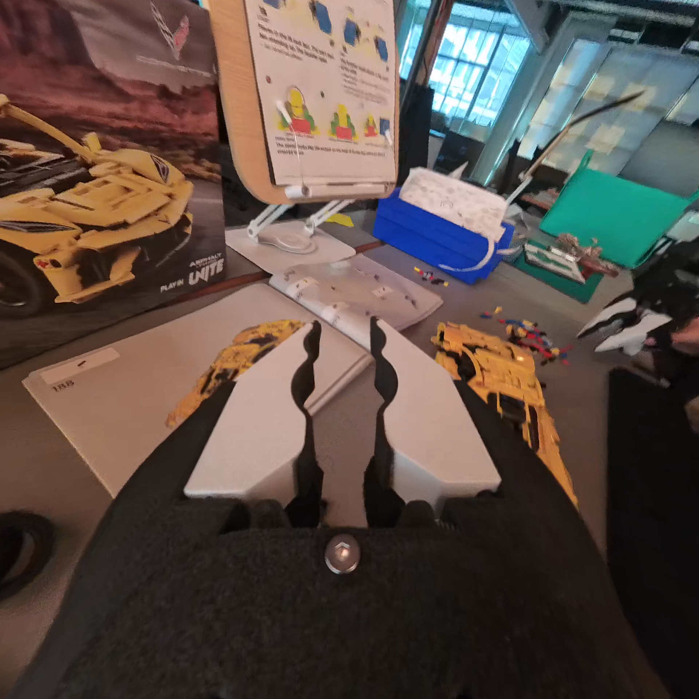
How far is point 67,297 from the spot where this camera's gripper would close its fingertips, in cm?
27.3

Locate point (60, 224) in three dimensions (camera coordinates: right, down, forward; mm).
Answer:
(-229, -99, 232)

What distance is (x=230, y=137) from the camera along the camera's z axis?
313 millimetres

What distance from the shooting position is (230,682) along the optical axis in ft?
0.123

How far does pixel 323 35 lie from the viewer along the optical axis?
36.3cm

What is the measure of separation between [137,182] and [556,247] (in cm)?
132.1

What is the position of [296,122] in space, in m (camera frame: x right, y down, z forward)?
(-0.065, -0.280, 0.362)

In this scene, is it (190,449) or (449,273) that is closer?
(190,449)

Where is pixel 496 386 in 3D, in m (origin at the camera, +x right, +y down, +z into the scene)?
(0.145, 0.037, 0.290)

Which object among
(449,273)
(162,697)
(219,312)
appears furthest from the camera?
(449,273)

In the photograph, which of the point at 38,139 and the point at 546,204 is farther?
the point at 546,204

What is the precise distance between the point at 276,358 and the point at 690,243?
1.984 ft

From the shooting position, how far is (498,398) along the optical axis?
0.281m

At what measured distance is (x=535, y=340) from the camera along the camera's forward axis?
0.523 meters

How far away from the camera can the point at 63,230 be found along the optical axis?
0.236m

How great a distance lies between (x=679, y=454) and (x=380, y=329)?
0.472 metres

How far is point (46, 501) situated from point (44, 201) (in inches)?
8.39

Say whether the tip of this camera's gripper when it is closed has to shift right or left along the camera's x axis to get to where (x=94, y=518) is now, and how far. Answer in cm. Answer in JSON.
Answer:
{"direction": "left", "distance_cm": 16.5}

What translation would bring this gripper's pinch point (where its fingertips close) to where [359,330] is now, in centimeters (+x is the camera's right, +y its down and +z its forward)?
(1.3, -1.0, 22.1)

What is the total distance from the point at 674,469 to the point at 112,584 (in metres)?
0.511

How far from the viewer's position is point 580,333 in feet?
1.640

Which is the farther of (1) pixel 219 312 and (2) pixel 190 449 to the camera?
(1) pixel 219 312

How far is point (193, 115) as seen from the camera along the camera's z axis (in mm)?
283

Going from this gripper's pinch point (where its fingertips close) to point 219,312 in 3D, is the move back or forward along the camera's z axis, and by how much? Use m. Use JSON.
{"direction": "forward", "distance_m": 0.201}

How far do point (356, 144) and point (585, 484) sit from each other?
1.747ft

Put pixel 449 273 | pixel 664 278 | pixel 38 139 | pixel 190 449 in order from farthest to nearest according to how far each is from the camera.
pixel 449 273, pixel 664 278, pixel 38 139, pixel 190 449

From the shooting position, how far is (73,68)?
0.664ft
